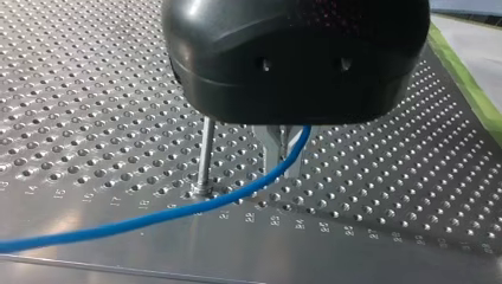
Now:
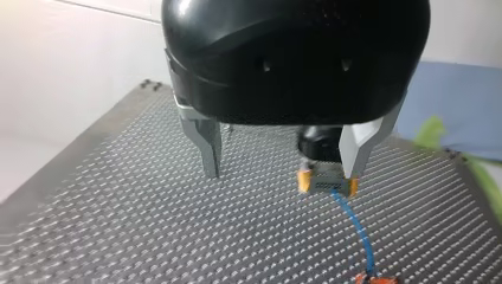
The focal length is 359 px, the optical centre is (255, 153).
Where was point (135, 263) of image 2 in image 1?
out of view
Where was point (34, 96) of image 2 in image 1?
out of view
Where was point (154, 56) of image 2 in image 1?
out of view
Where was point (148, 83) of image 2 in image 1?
out of view
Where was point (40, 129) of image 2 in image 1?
out of view
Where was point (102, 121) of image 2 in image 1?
out of view
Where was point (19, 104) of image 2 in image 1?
out of view
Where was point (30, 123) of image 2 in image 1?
out of view
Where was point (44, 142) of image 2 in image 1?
out of view
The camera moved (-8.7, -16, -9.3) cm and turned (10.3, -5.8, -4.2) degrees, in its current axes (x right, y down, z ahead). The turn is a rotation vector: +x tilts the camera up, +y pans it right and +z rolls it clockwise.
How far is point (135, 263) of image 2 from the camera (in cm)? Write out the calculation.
Match in image 1: out of view, so can't triangulate
Estimated depth ~ 45.7 cm
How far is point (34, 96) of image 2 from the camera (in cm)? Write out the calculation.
Match in image 1: out of view, so can't triangulate
Estimated depth ~ 155.1 cm
